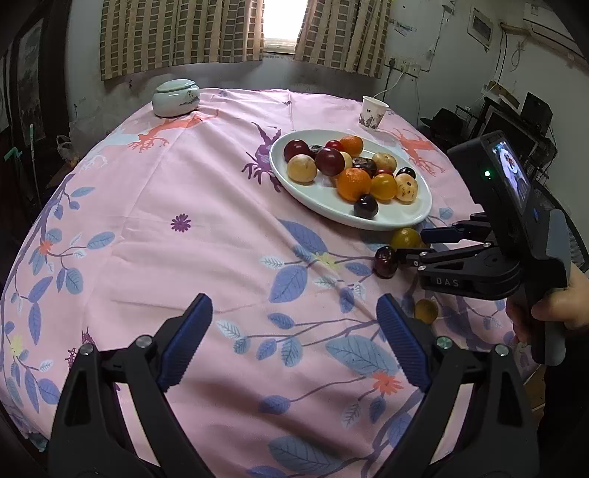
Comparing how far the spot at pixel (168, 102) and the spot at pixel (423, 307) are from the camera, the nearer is the spot at pixel (423, 307).
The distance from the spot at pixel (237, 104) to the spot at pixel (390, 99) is 1039 mm.
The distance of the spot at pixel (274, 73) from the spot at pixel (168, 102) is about 775 mm.
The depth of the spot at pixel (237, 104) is 526 mm.
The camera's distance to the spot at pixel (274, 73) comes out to 957 mm.
